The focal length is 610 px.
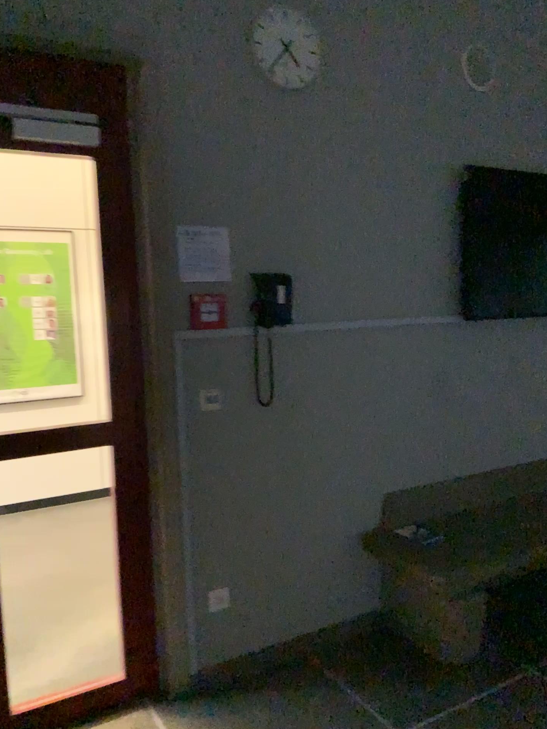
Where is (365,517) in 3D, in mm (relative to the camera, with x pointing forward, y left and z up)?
(2834, -426, -708)

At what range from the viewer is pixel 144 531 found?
92.2 inches

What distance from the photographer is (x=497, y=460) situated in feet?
10.6

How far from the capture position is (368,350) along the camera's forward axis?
277cm

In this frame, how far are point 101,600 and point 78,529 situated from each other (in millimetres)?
1007

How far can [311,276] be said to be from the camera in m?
2.59

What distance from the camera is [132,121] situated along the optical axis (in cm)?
221

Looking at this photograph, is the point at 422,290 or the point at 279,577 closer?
the point at 279,577

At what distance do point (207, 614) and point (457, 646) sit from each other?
103cm

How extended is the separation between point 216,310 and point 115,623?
1.61m

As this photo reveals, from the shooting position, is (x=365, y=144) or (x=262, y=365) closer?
(x=262, y=365)

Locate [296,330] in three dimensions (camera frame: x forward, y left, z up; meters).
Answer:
(2.58, -0.10, 0.14)

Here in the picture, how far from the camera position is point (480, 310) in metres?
3.01

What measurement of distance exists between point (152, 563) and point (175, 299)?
3.34 feet

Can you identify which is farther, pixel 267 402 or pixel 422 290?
pixel 422 290

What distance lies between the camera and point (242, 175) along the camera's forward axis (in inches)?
94.6

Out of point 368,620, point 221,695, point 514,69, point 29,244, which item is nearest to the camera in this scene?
point 221,695

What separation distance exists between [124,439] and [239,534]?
63cm

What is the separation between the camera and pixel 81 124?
6.87 ft

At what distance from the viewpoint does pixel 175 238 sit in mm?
2291

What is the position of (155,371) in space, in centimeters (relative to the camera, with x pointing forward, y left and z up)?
(231, 45, -2)

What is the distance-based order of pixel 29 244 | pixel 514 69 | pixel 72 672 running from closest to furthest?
pixel 72 672, pixel 514 69, pixel 29 244

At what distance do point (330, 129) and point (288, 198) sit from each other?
0.37 m
